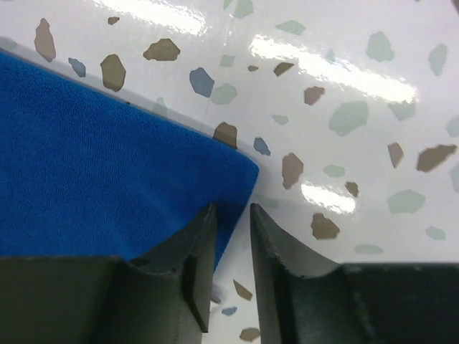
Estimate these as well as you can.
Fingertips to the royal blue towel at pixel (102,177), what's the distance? Around 7.8 cm to the royal blue towel at pixel (102,177).
